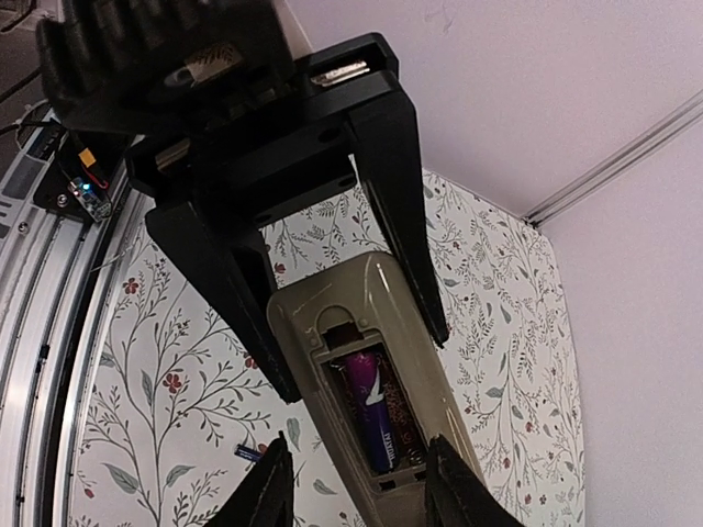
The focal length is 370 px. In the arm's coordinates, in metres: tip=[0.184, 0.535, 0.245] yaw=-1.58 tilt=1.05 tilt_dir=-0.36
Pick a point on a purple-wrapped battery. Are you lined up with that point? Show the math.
Purple-wrapped battery: pixel (359, 365)
Where the gripper would land if lowered vertically: (216, 447)
Gap right in the image ≈ 0.005 m
Gap up in the image ≈ 0.027 m
Image right, in the arm's axes = (cos(yaw), sin(yaw)) = (cos(-1.58), sin(-1.58)) = (-0.009, -1.000)
Image up, in the arm's axes = (-sin(yaw), cos(yaw)) = (1.000, -0.009)
Move = gap right × image right + gap up × image up = 0.005 × (-0.009, -1.000) + 0.027 × (1.000, -0.009) = (0.027, -0.005) m
New position = tip + move = (0.184, 0.535) + (0.027, -0.005) = (0.211, 0.530) m
Length of the move = √(0.027² + (-0.005)²) = 0.027 m
Lined up (within 0.02 m)? 0.027 ≥ 0.02, so no
